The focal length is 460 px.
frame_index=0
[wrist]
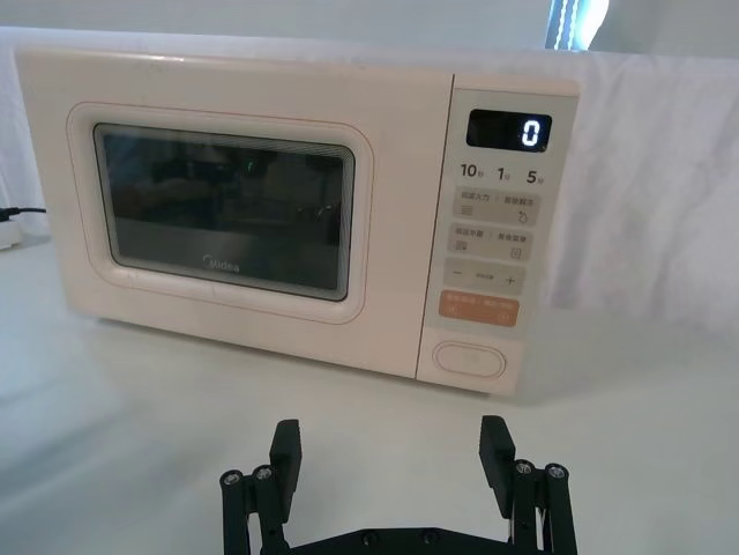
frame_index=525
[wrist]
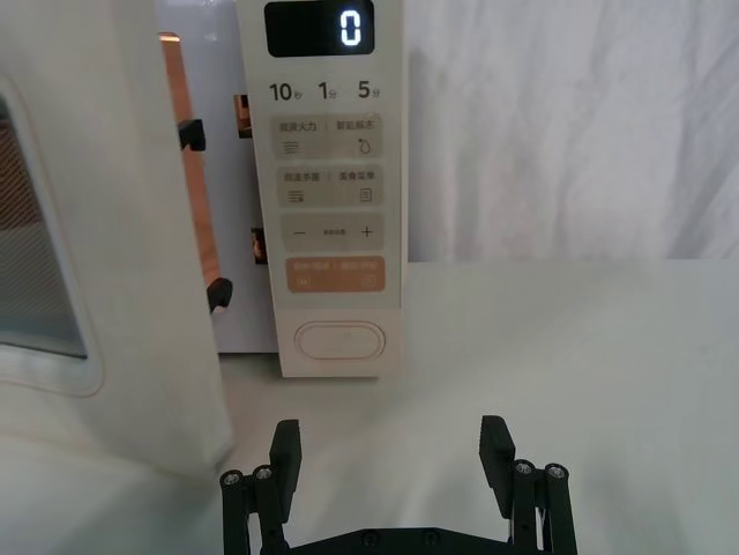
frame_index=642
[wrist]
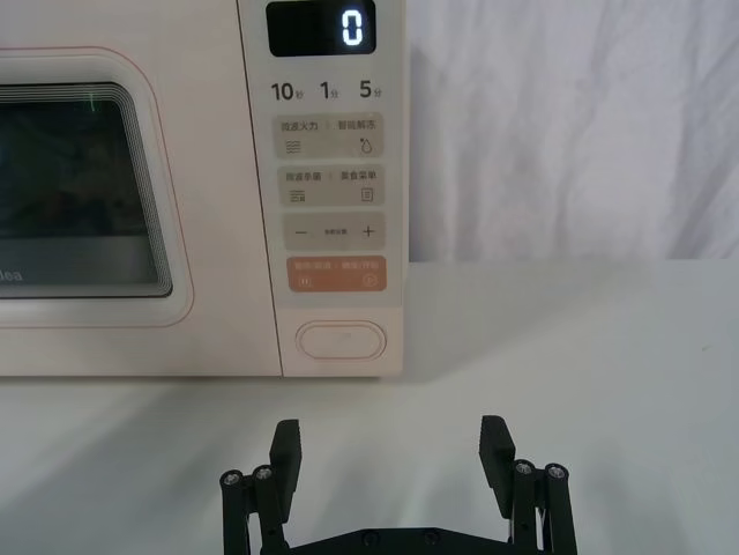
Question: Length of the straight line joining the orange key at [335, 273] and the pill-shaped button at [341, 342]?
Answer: 1.9 inches.

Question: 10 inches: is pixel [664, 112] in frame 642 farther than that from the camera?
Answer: Yes.

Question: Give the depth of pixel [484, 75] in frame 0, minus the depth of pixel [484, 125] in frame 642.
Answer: -9.6 inches.

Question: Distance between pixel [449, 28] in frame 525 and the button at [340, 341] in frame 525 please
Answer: 15.3 inches.

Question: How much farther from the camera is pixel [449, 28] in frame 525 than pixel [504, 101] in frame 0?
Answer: 7.9 inches.

